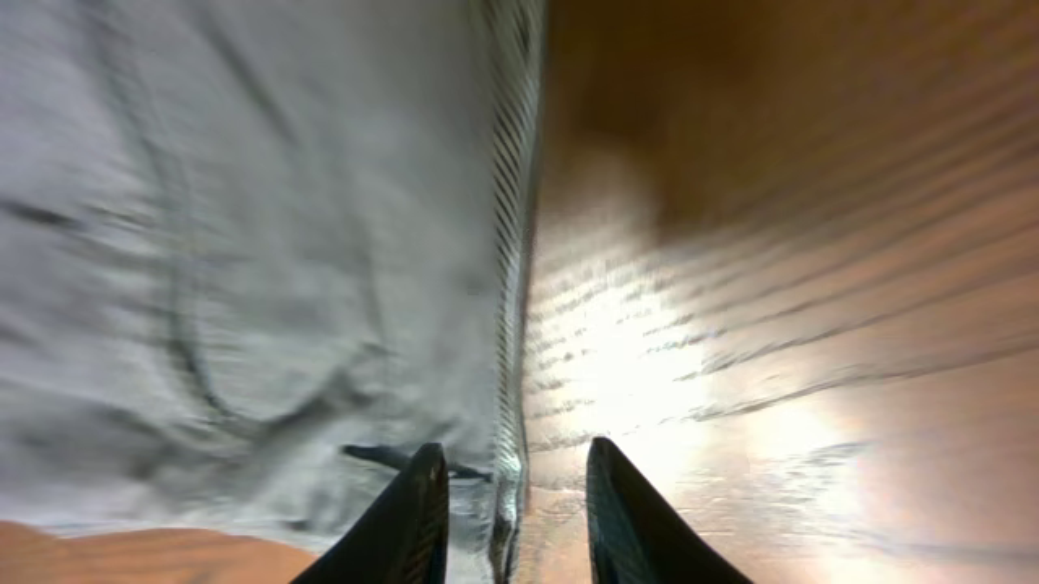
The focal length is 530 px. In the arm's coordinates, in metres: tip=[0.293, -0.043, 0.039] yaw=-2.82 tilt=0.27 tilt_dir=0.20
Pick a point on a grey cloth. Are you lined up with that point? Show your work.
Grey cloth: at (250, 283)
Going straight down, the gripper lands at: (569, 341)
Gap right in the image: about -0.106 m
Gap up in the image: about 0.005 m
Image right, in the arm's axes = (cos(yaw), sin(yaw)) = (cos(-2.82), sin(-2.82)) = (-0.949, -0.316)
Image up, in the arm's axes = (-sin(yaw), cos(yaw)) = (0.316, -0.949)
Move = gap right * image right + gap up * image up = -0.106 * (-0.949, -0.316) + 0.005 * (0.316, -0.949) = (0.102, 0.029) m
Target = tip + move = (0.293, -0.043) + (0.102, 0.029) = (0.395, -0.014) m
Length of the move = sqrt(0.102^2 + 0.029^2) = 0.106 m
Lined up (within 0.02 m)? 0.106 >= 0.02, so no
